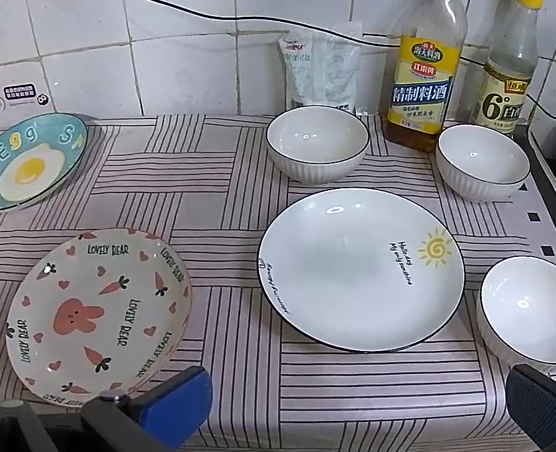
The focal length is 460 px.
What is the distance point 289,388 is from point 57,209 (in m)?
0.382

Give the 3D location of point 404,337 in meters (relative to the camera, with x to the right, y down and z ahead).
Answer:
(0.113, 0.101, 0.402)

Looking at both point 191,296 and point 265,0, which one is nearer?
point 191,296

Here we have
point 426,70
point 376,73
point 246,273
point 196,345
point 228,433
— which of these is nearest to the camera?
point 228,433

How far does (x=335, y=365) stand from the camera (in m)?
0.401

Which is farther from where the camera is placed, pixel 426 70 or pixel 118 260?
pixel 426 70

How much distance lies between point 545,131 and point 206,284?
0.589 meters

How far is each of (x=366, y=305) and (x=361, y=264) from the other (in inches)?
2.12

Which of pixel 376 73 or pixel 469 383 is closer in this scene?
pixel 469 383

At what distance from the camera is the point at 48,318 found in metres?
0.447

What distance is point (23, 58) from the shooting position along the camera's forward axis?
61.1cm

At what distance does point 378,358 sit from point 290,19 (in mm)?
439

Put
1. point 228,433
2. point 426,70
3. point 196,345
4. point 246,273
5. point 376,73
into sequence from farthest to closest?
point 376,73 > point 426,70 > point 246,273 > point 196,345 > point 228,433

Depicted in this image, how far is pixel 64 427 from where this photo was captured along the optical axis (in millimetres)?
81

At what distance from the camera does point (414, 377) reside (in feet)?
1.277

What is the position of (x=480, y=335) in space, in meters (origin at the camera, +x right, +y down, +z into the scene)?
(0.195, 0.106, 0.414)

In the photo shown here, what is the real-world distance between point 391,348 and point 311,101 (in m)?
0.351

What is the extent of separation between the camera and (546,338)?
374 mm

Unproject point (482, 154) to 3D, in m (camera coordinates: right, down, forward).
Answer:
(0.263, -0.098, 0.563)

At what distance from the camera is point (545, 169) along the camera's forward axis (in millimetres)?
604

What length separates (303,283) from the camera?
0.459 m

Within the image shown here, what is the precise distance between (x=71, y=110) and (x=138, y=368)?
0.467 metres

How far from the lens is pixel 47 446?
0.222 feet
